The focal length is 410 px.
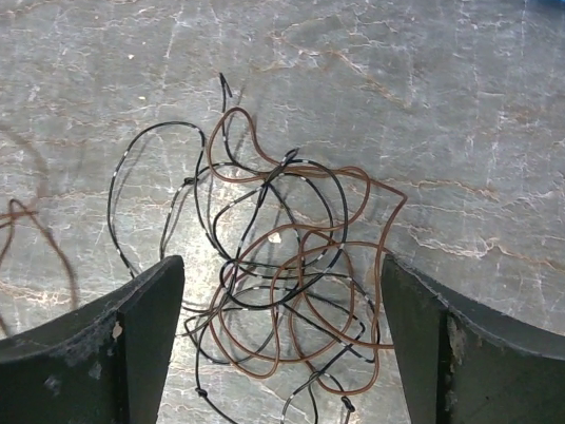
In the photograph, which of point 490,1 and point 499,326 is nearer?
point 499,326

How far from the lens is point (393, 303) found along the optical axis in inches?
5.32

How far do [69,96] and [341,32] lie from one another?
0.539 feet

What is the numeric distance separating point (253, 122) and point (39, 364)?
0.590 ft

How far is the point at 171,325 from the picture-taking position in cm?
13.6

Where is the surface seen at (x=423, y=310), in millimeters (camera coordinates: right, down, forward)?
(37, 26, 106)

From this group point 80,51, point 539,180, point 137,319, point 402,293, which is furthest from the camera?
point 80,51

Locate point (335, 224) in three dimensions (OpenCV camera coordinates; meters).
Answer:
(0.028, 0.006, 0.217)

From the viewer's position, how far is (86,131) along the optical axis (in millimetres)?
245

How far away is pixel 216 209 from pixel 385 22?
0.134m

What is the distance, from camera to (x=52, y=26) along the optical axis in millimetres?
252

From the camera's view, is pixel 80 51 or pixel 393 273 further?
pixel 80 51

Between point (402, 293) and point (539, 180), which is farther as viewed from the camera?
point (539, 180)

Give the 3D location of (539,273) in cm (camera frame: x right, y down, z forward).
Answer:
(12.6, 3.0, 19.9)

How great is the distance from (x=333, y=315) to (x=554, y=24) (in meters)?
0.183

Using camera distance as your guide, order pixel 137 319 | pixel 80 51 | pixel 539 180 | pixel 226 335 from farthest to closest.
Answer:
pixel 80 51, pixel 226 335, pixel 539 180, pixel 137 319

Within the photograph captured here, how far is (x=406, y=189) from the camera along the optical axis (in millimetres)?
211

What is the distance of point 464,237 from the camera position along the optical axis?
0.206 meters

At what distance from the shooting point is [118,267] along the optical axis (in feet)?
0.785

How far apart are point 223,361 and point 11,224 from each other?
0.157 meters

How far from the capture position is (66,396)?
2.80 inches

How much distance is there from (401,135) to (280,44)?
8.2 centimetres

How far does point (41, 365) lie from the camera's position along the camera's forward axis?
6.4 centimetres
